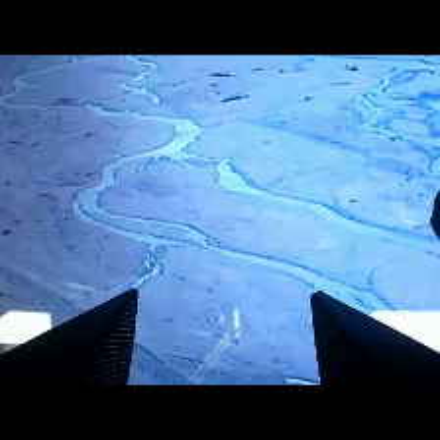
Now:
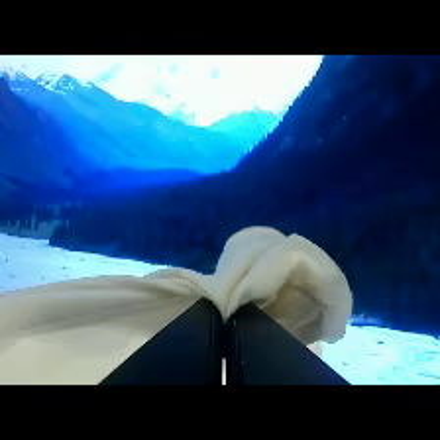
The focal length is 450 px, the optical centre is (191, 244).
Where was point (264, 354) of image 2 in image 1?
on the gripper
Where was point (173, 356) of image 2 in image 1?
on the gripper
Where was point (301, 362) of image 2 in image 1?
on the gripper
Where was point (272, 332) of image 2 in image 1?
on the gripper
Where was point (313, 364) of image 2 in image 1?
on the gripper
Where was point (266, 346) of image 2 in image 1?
on the gripper
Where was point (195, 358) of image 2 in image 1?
on the gripper
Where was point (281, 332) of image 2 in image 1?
on the gripper
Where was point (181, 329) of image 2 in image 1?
on the gripper
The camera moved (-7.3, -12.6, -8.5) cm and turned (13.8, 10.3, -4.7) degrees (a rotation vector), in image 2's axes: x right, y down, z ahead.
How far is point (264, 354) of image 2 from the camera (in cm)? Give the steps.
In image 1: it moves with the camera, so can't triangulate
Depth ≈ 12.1 cm
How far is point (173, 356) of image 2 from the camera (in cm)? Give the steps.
In image 1: it moves with the camera, so can't triangulate
Depth ≈ 11.5 cm
